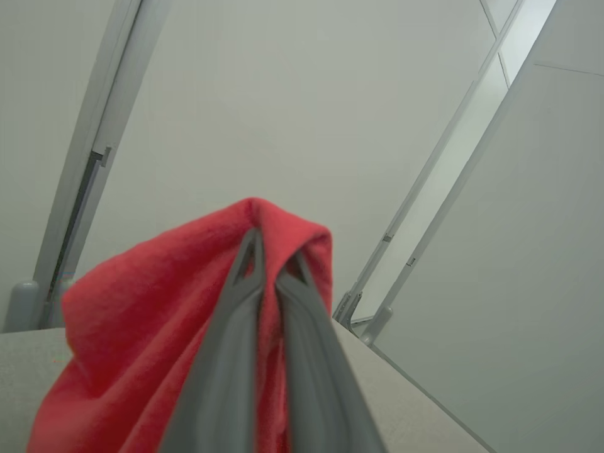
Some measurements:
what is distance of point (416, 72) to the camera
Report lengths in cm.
87.5cm

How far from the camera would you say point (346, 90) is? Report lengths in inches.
29.7in

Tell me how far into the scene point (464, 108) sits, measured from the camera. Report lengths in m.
1.070m

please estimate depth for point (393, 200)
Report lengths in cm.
112.3cm

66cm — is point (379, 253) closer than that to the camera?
no

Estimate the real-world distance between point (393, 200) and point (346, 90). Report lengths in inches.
19.2in

